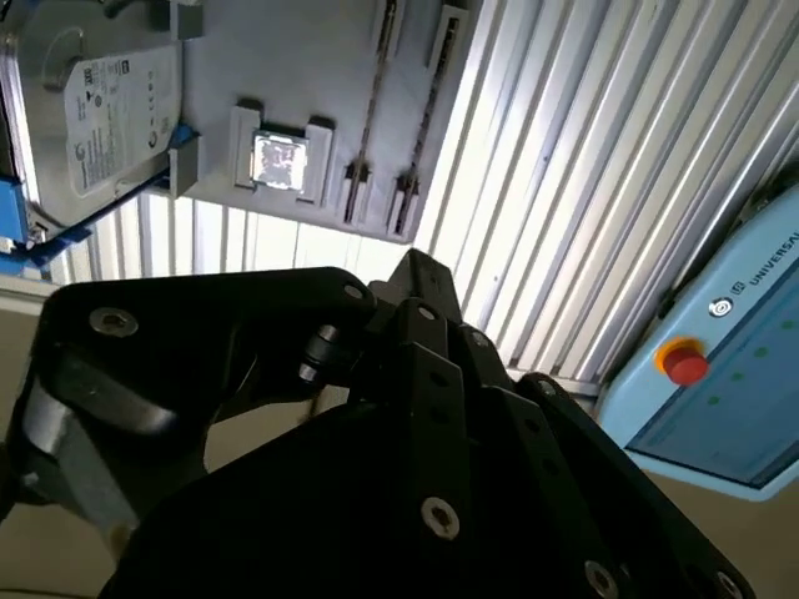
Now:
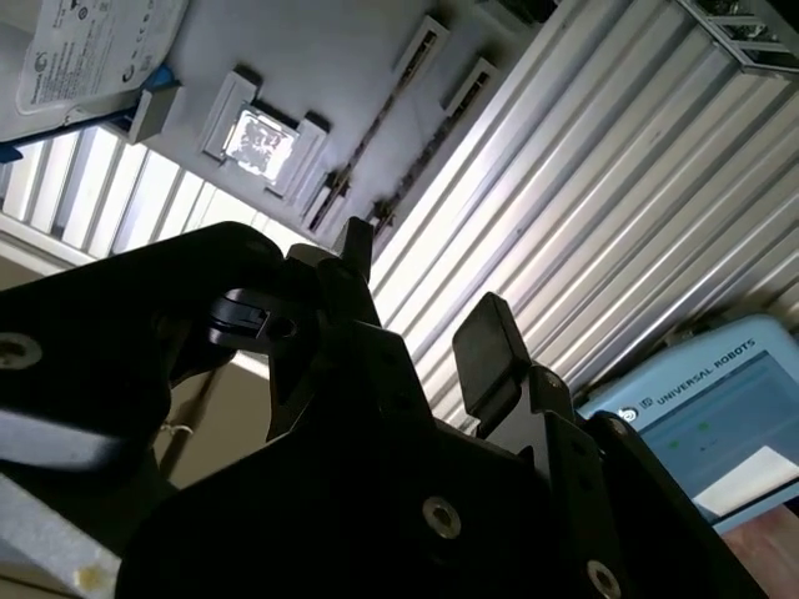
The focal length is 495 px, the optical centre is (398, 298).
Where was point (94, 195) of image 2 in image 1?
[165, 253]
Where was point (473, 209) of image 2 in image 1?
[492, 152]
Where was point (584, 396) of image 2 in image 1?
[671, 300]
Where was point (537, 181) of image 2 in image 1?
[545, 103]
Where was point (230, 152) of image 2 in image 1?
[257, 178]
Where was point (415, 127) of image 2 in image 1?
[408, 96]
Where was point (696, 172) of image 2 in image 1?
[712, 32]
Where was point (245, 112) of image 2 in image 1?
[257, 138]
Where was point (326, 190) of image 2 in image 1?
[348, 181]
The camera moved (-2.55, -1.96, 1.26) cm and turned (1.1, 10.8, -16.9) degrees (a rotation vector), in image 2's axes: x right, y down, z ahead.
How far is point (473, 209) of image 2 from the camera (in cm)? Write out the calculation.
In image 1: (492, 152)
Lens distortion: small
Without the rotation = (492, 152) rotated by (-1.1, -10.8, 16.9) degrees = (434, 185)
Shift in x = 434 − 473 = -39 px
Pixels from centre = 434 − 398 = 36 px
Depth = (focal length × move right − pixels from centre × move ahead) / shift = (495 × (-2.55) − 36 × 1.26) / (-39) = (-1262.25 − 45.36) / (-39) = -1307.61 / (-39) = 33.5 cm
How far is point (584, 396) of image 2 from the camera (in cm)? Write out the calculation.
In image 1: (671, 300)
Lens distortion: small
Without the rotation = (671, 300) rotated by (-1.1, -10.8, 16.9) degrees = (549, 369)
Shift in x = 549 − 584 = -35 px
Pixels from centre = 549 − 398 = 151 px
Depth = (focal length × move right − pixels from centre × move ahead) / shift = (495 × (-2.55) − 151 × 1.26) / (-35) = (-1262.25 − 190.26) / (-35) = -1452.51 / (-35) = 41.5 cm
